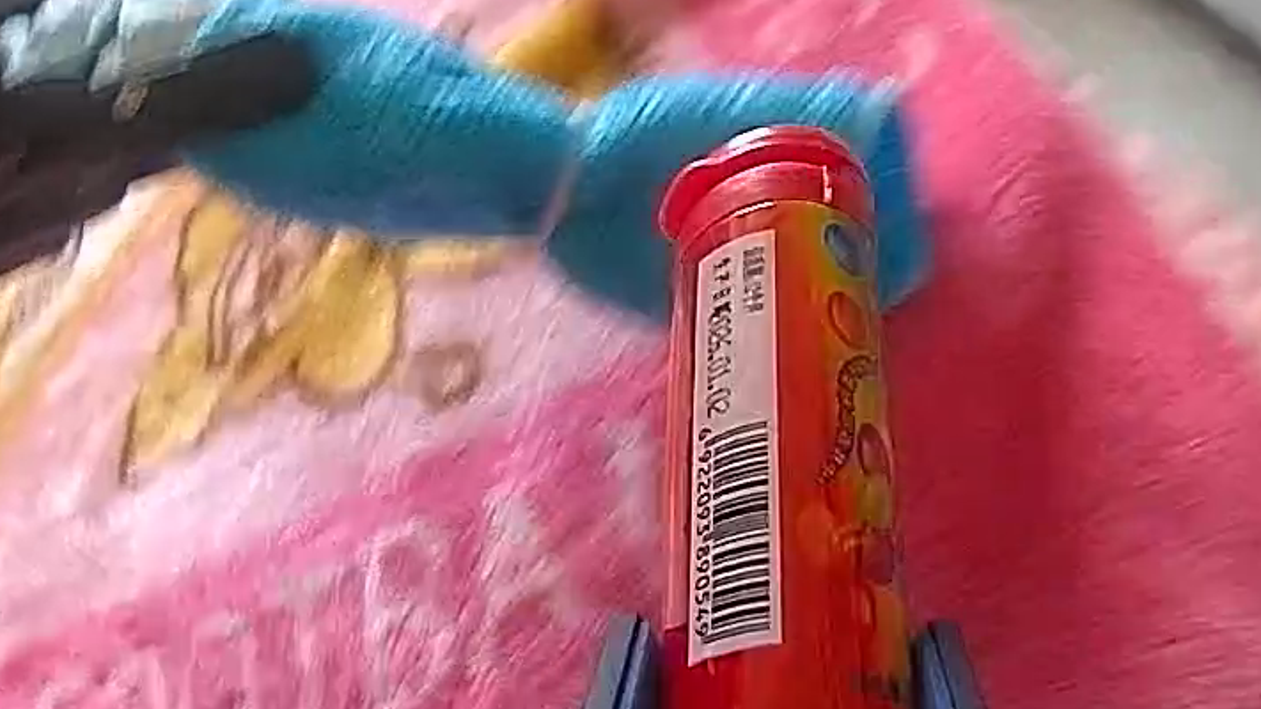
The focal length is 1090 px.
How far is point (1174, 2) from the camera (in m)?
1.188
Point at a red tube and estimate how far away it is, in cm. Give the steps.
Location: (795, 461)
Edge pixels: (669, 478), (894, 478)
Apparent size = 894 - 669 = 225 px
Actual size ~ 2.6 cm
Distance = focal length * actual size / apparent size = 1090 * 2.6 / 225 = 12.6 cm
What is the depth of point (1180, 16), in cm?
118.3
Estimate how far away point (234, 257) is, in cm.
36.7
